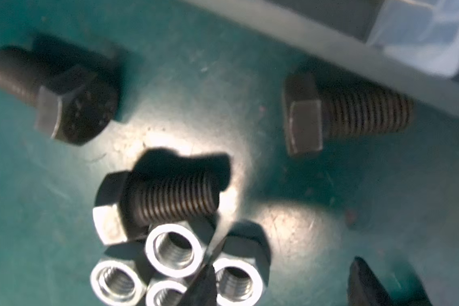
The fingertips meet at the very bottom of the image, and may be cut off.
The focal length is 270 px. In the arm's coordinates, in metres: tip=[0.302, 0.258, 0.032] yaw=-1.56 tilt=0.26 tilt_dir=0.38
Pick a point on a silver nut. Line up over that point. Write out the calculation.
Silver nut: at (240, 265)
Going straight down, the gripper lands at: (286, 251)
Offset right in the picture ~ -0.018 m
Offset up in the picture ~ 0.001 m
Picture right, in the arm's axes = (cos(yaw), sin(yaw)) = (cos(-1.56), sin(-1.56)) = (0.011, -1.000)
Picture up, in the arm's axes = (-sin(yaw), cos(yaw)) = (1.000, 0.011)
Move = offset right * picture right + offset up * picture up = -0.018 * (0.011, -1.000) + 0.001 * (1.000, 0.011) = (0.001, 0.018) m
New position = tip + move = (0.302, 0.258) + (0.001, 0.018) = (0.303, 0.276) m
Distance to move = sqrt(0.001**2 + 0.018**2) = 0.018 m
Already lined up (within 0.02 m)? 0.018 < 0.02, so yes
